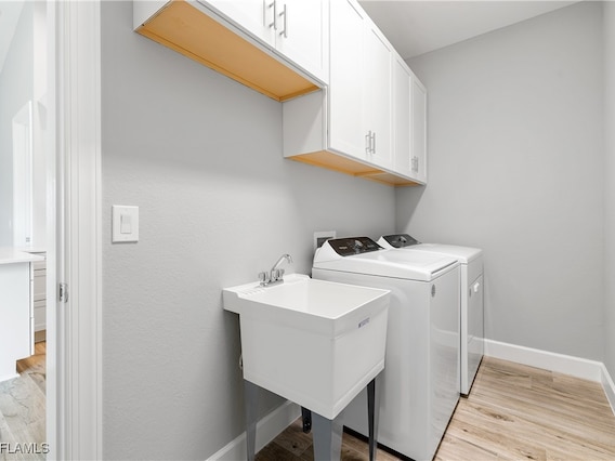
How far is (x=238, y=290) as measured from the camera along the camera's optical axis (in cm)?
125

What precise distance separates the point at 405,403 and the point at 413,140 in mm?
1785

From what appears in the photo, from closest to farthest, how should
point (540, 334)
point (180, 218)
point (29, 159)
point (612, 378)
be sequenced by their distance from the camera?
point (180, 218) < point (612, 378) < point (540, 334) < point (29, 159)

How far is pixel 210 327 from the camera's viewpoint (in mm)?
1222

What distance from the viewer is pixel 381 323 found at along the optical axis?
125cm

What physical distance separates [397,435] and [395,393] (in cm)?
19

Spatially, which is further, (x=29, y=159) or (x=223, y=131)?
(x=29, y=159)

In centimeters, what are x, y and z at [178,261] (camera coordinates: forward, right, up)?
(111, -46, -11)

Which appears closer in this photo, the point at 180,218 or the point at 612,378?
the point at 180,218

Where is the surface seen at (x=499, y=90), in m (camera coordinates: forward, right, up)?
(2.26, 1.50, 1.09)

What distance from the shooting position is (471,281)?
1820mm

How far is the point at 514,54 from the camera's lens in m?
2.20

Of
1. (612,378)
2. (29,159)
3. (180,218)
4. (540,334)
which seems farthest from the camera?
(29,159)

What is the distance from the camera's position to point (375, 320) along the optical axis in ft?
3.90

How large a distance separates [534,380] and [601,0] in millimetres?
2543

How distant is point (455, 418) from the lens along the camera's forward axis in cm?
160

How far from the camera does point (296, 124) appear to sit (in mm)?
1470

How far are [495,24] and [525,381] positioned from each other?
258 centimetres

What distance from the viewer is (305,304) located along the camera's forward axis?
1166 mm

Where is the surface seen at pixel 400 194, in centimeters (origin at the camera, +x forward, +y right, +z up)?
(279, 88, 34)

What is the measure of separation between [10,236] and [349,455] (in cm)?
424

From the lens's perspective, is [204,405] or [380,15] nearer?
[204,405]

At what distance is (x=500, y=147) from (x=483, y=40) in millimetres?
873
